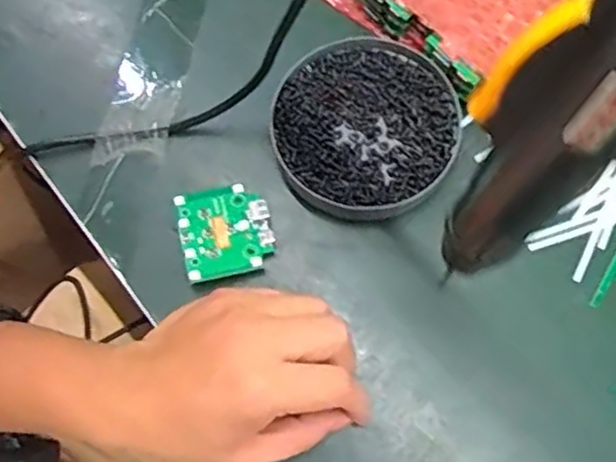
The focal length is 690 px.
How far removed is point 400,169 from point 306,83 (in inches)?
3.13

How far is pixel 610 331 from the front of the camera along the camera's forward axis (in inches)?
15.71

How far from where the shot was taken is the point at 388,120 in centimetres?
42.6

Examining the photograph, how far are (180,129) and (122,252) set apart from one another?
0.087 m

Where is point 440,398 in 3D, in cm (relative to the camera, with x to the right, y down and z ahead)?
(7.4, 9.4, 38.9)

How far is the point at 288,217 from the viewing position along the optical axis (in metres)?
0.419

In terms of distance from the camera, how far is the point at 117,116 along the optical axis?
1.465 ft

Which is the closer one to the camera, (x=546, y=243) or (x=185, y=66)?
(x=546, y=243)

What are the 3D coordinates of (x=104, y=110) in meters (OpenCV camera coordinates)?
(-0.133, -0.079, 0.447)

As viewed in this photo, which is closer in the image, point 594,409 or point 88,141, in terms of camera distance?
point 594,409

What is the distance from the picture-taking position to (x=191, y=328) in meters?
0.365

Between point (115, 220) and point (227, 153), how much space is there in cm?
8.2

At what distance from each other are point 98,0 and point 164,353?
25.9 centimetres

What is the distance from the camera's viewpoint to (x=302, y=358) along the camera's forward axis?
1.135 feet

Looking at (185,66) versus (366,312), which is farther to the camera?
(185,66)

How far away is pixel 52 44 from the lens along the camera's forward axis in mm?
473

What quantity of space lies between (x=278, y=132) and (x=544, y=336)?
19.6 centimetres

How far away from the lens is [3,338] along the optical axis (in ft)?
1.303

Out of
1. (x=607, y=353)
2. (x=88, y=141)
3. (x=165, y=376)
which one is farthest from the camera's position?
(x=88, y=141)

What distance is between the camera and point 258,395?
0.326 m

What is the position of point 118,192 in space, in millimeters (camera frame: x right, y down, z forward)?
(-119, -24, 430)

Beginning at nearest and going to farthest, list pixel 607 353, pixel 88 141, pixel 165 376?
pixel 165 376 → pixel 607 353 → pixel 88 141

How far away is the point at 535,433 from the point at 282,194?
0.654ft
